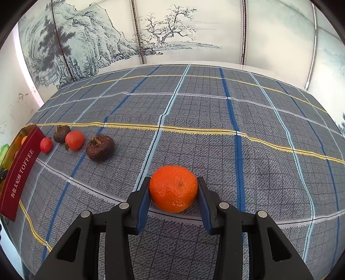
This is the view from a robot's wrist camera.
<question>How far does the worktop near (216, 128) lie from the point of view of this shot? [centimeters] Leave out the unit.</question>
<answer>17</answer>
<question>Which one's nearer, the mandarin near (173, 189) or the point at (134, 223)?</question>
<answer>point at (134, 223)</answer>
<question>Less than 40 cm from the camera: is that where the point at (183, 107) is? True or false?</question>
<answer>true</answer>
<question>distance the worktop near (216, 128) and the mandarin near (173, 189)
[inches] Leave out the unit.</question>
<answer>4</answer>
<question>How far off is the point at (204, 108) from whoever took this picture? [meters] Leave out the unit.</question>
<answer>0.21</answer>
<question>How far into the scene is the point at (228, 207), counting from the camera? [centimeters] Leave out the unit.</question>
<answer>8</answer>
